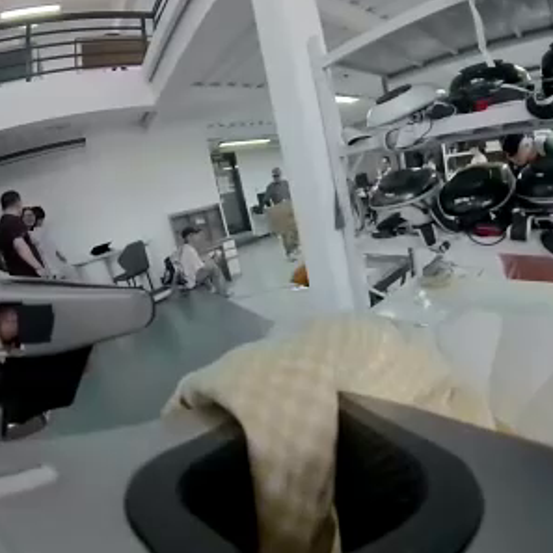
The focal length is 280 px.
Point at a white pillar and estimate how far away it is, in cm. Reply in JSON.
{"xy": [282, 0], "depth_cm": 102.6}
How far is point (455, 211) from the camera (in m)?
0.97
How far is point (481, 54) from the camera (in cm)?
104.7
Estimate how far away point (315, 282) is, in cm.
147.3
